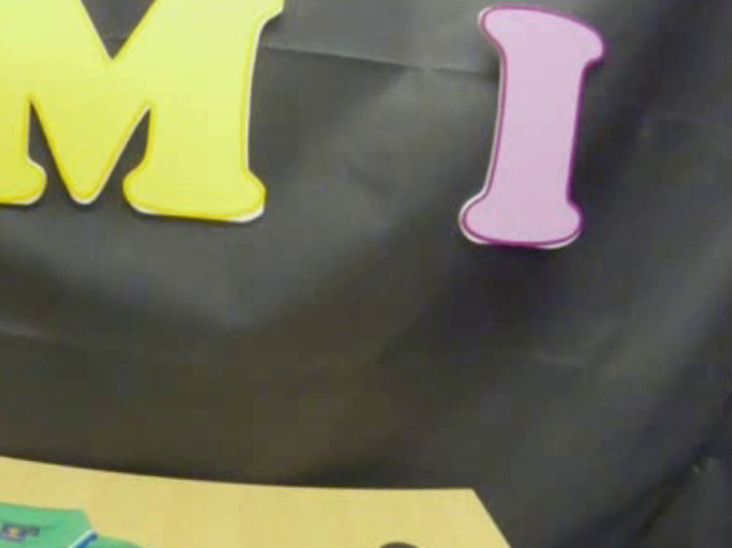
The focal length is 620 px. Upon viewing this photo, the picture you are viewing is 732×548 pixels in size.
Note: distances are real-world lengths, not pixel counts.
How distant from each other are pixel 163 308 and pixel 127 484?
245 millimetres

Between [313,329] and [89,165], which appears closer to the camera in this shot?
[89,165]

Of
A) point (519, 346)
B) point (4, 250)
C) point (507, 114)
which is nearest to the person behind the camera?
point (4, 250)

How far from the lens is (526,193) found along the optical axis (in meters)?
0.67

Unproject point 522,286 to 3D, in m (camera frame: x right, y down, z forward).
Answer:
(0.187, 0.014, 0.700)

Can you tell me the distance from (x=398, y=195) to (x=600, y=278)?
0.947ft

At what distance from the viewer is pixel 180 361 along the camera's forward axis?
637 mm

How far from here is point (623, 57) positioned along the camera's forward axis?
0.67 m

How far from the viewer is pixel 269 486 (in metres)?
0.69

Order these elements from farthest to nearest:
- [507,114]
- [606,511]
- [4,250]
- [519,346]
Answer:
1. [606,511]
2. [519,346]
3. [507,114]
4. [4,250]

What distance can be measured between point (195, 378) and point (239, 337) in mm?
75

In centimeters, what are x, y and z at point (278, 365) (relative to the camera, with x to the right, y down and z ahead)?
(-9.5, 11.6, 66.3)

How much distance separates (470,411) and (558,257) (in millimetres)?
236

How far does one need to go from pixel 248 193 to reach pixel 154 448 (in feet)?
1.18

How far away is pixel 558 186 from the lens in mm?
677

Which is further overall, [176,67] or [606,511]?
[606,511]

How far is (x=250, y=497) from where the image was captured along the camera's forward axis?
0.66 metres

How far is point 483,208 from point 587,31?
295mm

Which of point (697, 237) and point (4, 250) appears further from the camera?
point (697, 237)

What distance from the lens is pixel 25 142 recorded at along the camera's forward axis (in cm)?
55.6

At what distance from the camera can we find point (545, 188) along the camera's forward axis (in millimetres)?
674

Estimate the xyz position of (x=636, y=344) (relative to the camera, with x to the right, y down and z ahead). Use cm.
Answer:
(37.1, 9.9, 75.5)

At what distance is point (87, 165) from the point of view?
57.4 centimetres
